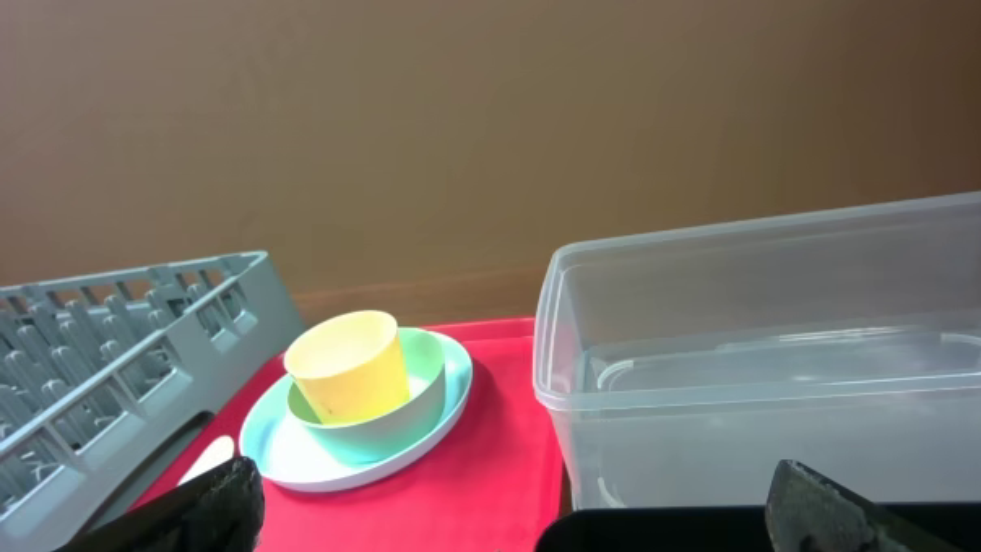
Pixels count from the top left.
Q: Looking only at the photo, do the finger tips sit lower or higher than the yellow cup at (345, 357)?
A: lower
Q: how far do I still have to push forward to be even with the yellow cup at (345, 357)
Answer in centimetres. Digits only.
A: 22.0
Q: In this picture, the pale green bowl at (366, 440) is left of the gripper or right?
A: left
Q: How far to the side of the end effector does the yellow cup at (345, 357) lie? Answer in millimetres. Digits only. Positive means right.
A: -111
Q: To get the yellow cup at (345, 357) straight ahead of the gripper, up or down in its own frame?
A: down
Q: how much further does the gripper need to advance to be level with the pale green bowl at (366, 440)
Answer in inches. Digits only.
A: 8.0
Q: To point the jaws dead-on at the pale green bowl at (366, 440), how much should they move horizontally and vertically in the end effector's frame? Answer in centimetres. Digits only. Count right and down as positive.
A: (-10.0, 16.4)
